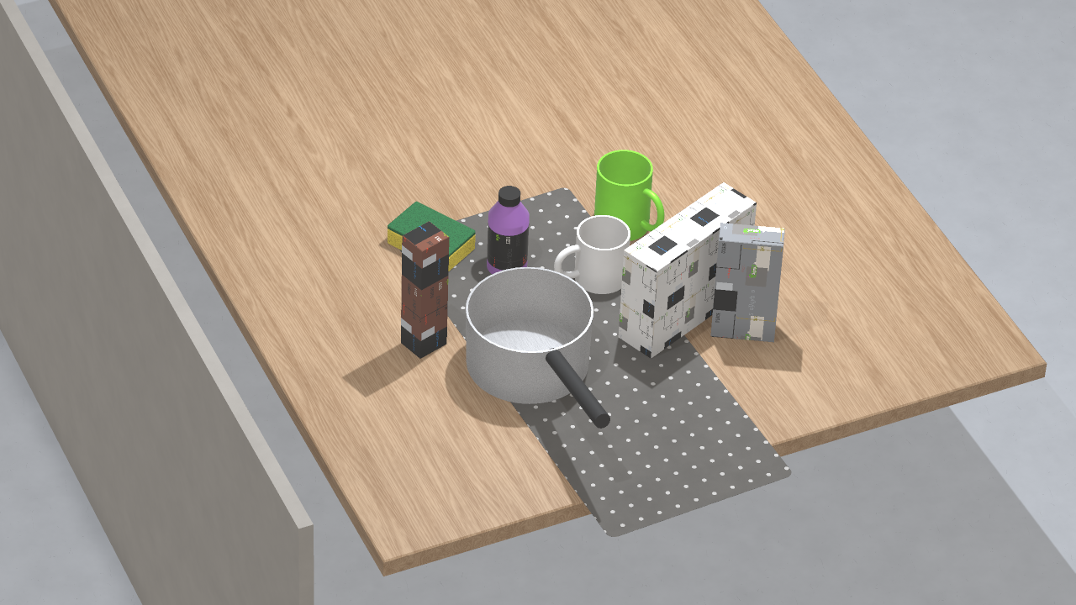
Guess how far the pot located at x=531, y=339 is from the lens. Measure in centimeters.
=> approximately 528 cm
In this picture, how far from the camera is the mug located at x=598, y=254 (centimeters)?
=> approximately 531 cm
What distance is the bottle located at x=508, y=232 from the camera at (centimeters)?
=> approximately 532 cm
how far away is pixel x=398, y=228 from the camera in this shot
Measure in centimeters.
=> approximately 540 cm
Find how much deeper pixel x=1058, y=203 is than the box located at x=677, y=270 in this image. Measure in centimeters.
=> approximately 132 cm
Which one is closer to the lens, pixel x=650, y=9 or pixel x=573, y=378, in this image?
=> pixel x=573, y=378
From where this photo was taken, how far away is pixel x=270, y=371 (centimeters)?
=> approximately 524 cm
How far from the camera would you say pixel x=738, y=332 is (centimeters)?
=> approximately 529 cm
